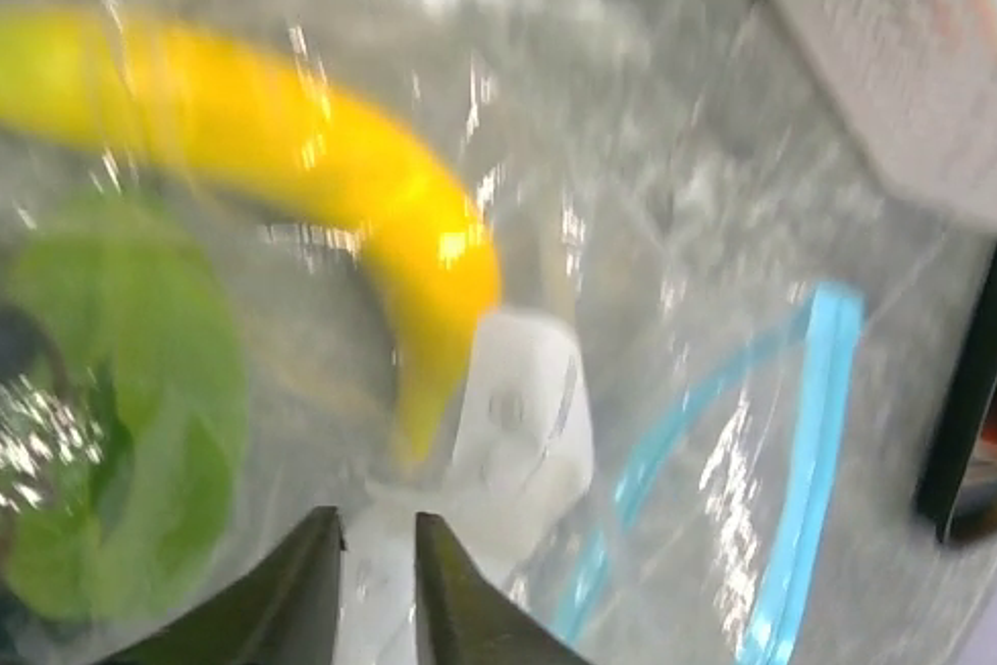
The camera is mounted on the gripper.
### What is the depth gap between the gripper fingertips and the yellow banana at (178, 96), along the approach direction only? I need it in m.
Approx. 0.095 metres.

### Tell me whether the yellow banana at (178, 96) is left or right of the end effector.
Left.

